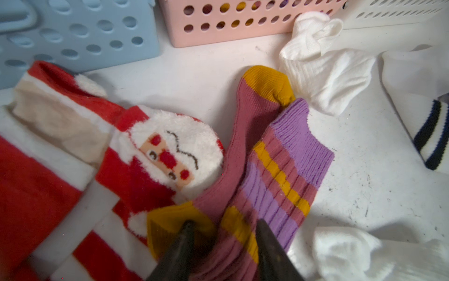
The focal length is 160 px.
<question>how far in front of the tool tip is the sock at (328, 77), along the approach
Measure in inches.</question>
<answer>~3.2 in</answer>
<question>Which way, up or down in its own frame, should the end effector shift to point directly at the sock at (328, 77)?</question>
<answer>Up</answer>
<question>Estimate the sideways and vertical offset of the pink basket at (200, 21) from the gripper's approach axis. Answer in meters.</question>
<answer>0.019 m left / 0.109 m up</answer>
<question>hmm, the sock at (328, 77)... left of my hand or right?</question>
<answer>Right</answer>
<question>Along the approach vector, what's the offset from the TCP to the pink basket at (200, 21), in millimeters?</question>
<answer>~96 mm</answer>
